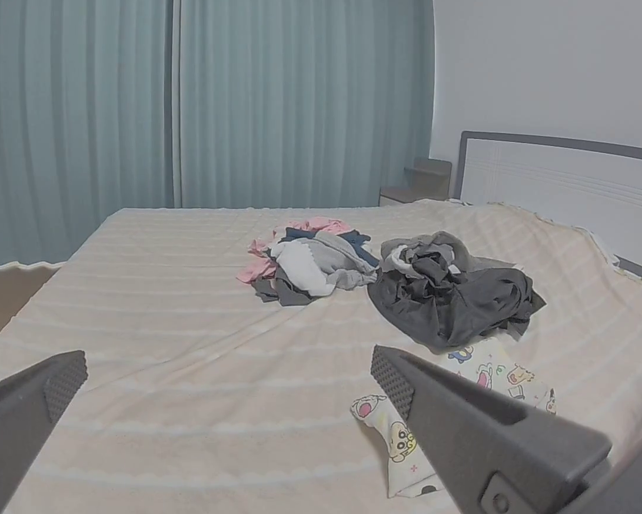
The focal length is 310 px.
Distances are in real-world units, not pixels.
the spot at (175, 66) ↔ the spot at (58, 147) distance	0.798 meters
distance camera to the spot at (79, 60)	1.018 meters
the spot at (175, 66) observed depth	1.229 meters
the spot at (79, 60) distance from the spot at (246, 244)	1.349 meters
distance from camera to the spot at (58, 147)	1.151 meters
